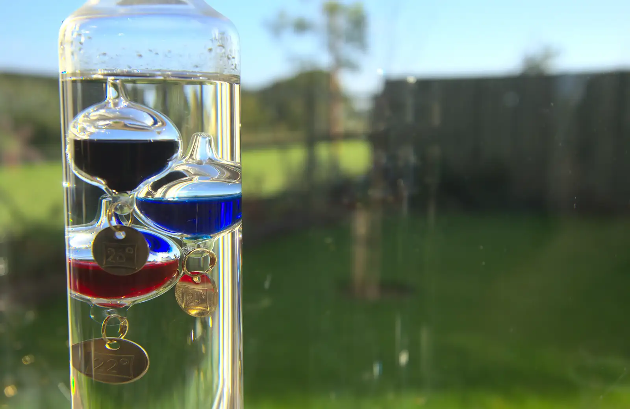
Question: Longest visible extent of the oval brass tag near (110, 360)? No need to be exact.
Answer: 0.02 m.

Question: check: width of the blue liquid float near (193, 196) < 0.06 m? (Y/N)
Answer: Y.

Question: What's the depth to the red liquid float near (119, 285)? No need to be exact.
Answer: 0.18 m.

